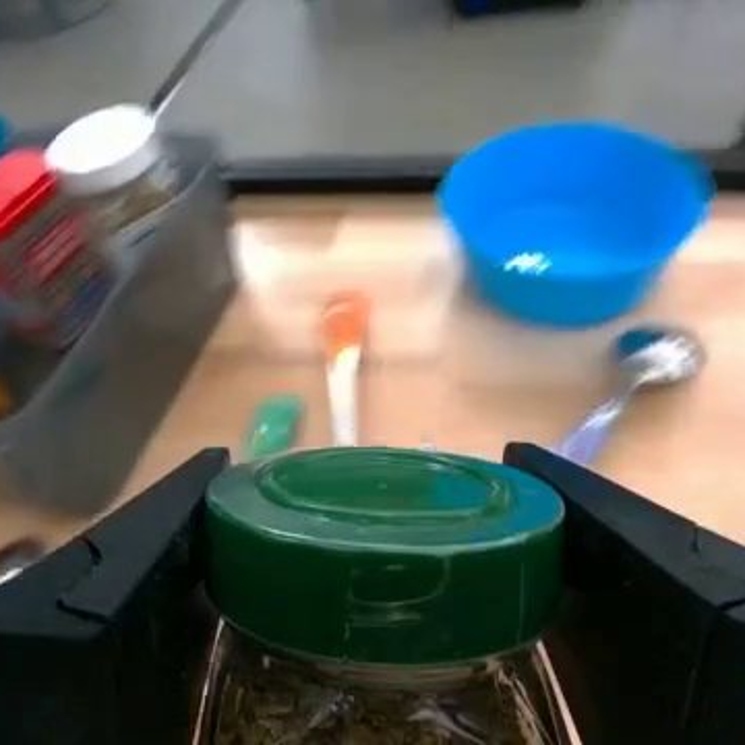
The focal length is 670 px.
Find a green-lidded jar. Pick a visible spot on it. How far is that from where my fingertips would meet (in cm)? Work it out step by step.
Where the fingertips would meet: at (384, 483), depth: about 10.9 cm
Green-lidded jar: at (383, 557), depth: about 6.9 cm
Forward = object depth - fingertip depth = 6.9 - 10.9 = -4.0 cm
Right of the fingertips: about -0.4 cm
Down from the fingertips: about 0.1 cm
Straight-line distance = sqrt(forward^2 + right^2 + down^2) = sqrt((-4.0)^2 + (-0.4)^2 + 0.1^2) = 4.0 cm
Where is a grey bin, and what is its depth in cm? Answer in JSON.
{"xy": [52, 458], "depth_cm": 26.3}
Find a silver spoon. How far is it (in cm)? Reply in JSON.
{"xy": [659, 352], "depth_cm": 30.6}
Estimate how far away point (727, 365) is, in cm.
30.8
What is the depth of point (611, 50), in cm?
220.4
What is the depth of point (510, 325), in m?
0.345
